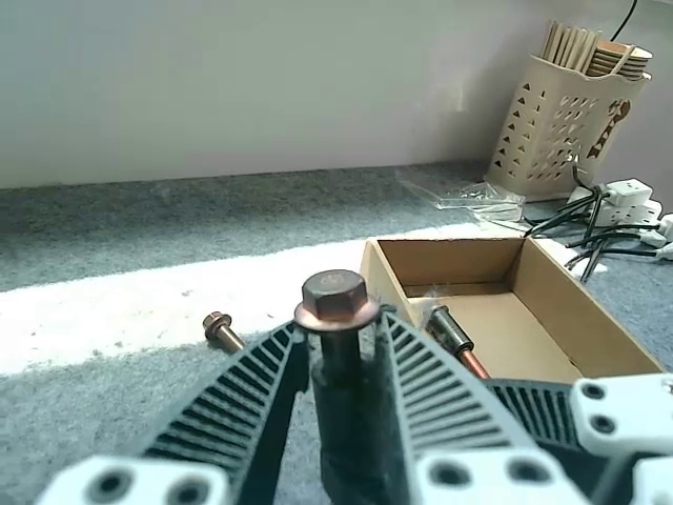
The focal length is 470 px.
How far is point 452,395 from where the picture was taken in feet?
0.309

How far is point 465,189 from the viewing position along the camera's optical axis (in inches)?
22.69

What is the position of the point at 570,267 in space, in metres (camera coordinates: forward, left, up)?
(0.475, -0.233, -0.016)

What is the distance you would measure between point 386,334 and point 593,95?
1.753 ft

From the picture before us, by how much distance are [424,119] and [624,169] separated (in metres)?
0.464

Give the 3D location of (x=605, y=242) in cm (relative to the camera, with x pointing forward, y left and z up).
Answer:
(52.4, -29.6, 1.0)

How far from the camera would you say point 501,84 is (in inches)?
24.01

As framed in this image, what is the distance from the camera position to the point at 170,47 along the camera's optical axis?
0.410 metres

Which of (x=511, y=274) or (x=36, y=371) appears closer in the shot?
(x=36, y=371)

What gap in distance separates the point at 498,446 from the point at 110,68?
427 millimetres

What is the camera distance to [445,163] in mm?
640

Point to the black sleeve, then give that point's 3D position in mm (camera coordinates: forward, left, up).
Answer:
(344, 411), at (123, -2, -41)

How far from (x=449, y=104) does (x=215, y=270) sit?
37.7cm

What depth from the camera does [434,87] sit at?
56.3cm

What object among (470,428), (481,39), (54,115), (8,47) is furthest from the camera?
(481,39)

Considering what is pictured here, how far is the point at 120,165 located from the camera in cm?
44.7

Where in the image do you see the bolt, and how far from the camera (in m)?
(334,298), 0.120 m

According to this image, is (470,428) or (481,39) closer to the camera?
(470,428)

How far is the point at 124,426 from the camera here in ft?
0.831
